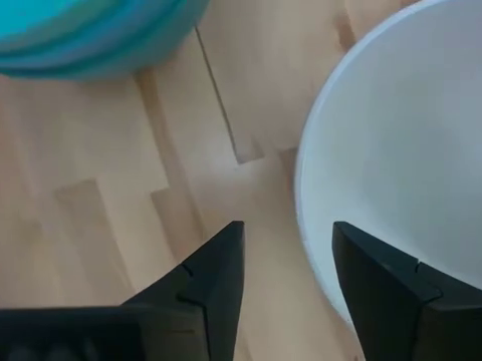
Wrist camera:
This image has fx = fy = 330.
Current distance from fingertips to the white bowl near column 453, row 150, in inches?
4.9
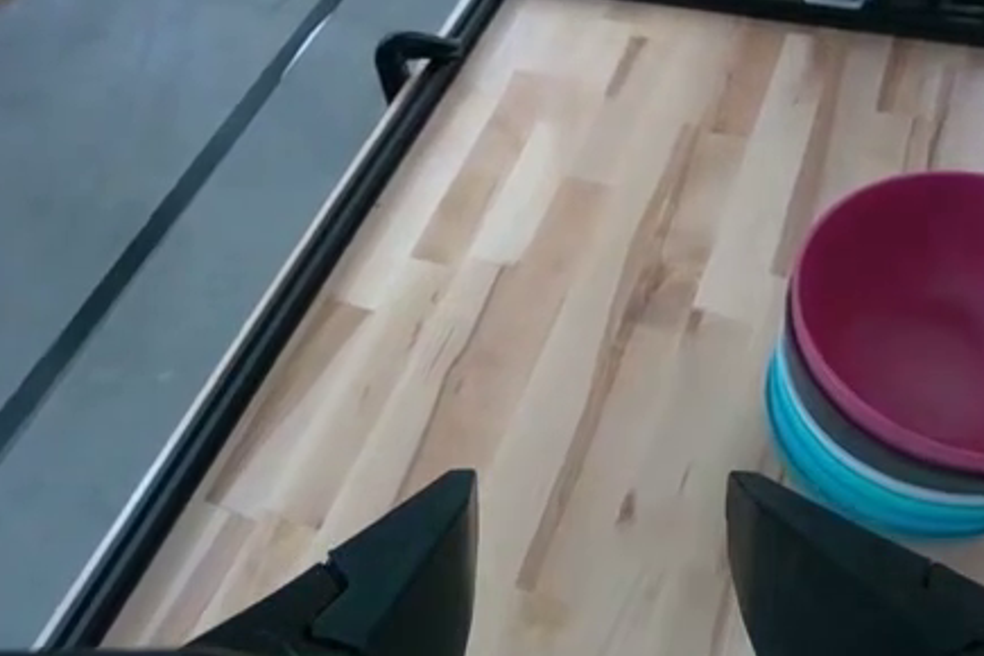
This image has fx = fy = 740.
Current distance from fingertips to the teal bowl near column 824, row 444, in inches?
10.2
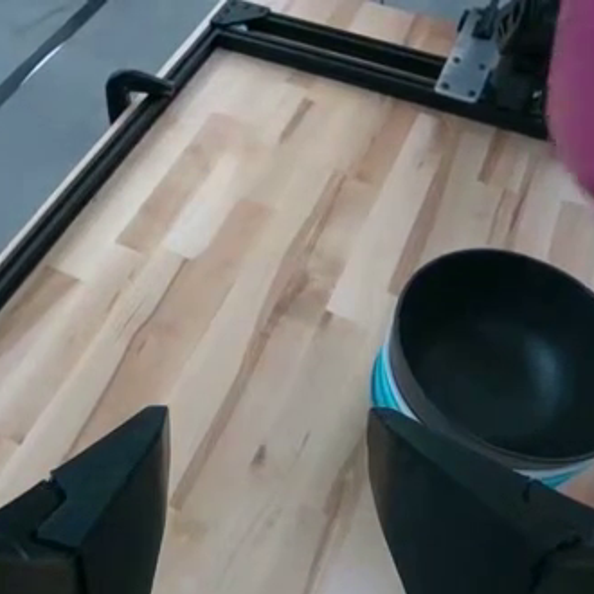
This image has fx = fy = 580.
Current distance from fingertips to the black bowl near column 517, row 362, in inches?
14.2
